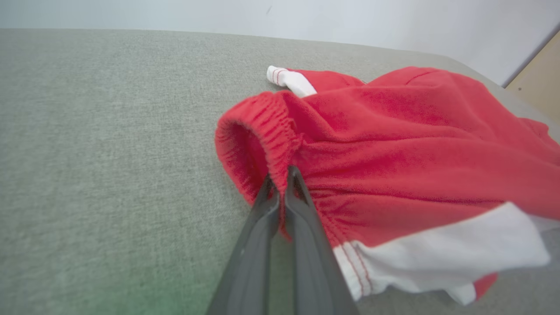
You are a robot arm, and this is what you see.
Operator: Report the depth value at the spot at pixel (163, 219). Measure in meters. Reply in plain English.
Robot: The distance from the camera to the spot at pixel (163, 219) is 0.102 m.
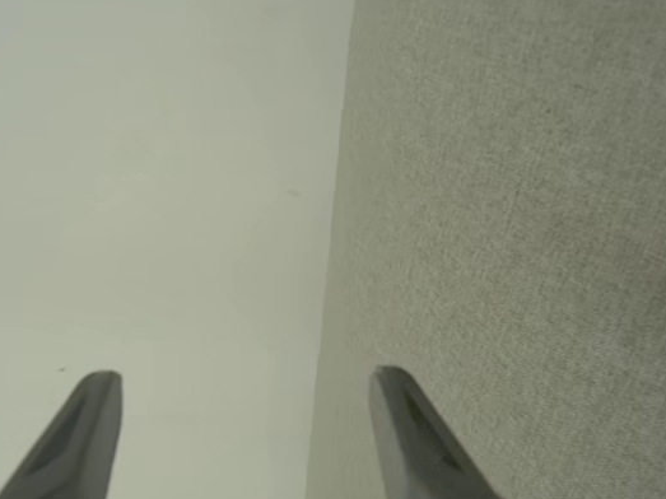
Operator: Report the depth value at the spot at pixel (285, 138). Measure in meters. Reply in plain English.
Robot: The distance from the camera to the spot at pixel (285, 138) is 0.563 m.
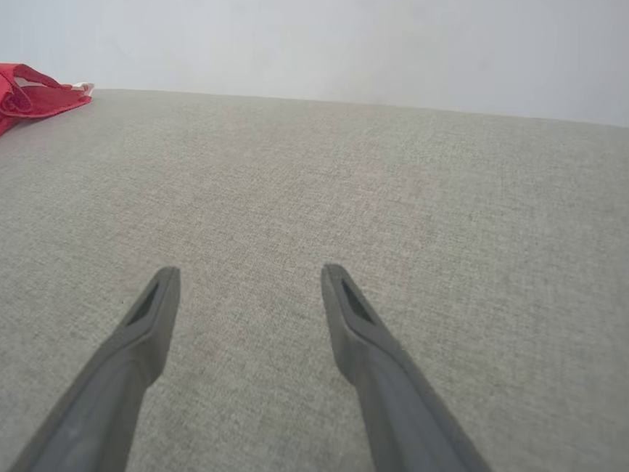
Operator: Report the depth value at the spot at pixel (448, 88). Measure in meters. Reply in plain English.
Robot: The distance from the camera to the spot at pixel (448, 88) is 0.478 m.
